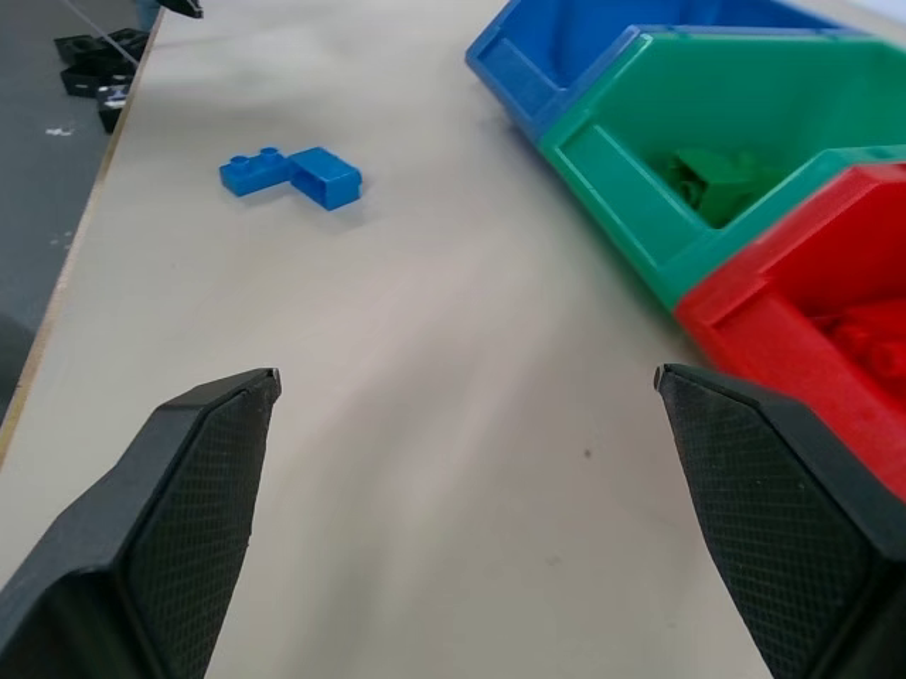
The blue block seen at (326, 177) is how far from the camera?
25.5 cm

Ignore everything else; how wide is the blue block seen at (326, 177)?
2.4 cm

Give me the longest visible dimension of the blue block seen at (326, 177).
3.9 cm

